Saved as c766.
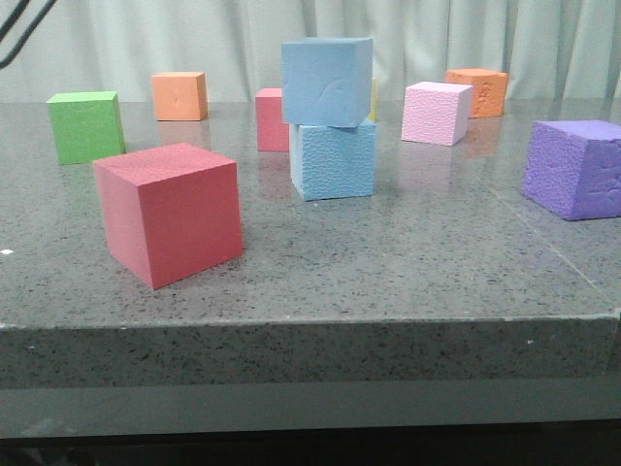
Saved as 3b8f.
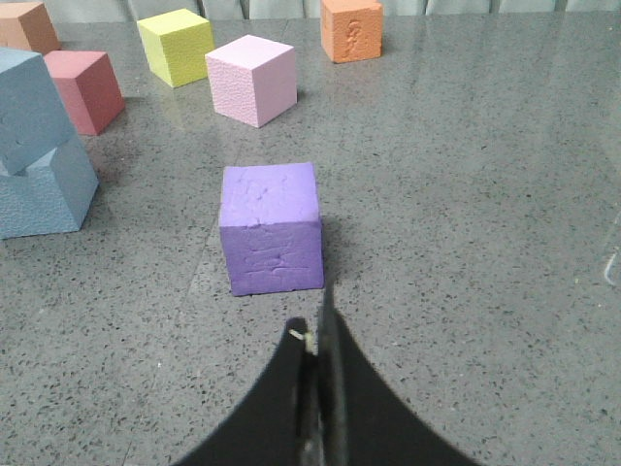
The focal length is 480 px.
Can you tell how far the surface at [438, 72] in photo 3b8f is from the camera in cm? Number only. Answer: 53.8
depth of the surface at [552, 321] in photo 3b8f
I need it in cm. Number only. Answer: 27.9
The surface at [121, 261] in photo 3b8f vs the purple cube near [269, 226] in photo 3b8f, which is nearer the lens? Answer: purple cube near [269, 226] in photo 3b8f
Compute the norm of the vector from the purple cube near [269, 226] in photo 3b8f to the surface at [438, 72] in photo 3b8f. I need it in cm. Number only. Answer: 35.9
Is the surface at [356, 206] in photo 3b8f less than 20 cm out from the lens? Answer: no
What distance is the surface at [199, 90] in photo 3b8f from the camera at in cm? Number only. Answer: 53.3
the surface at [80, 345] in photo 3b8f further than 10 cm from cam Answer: yes
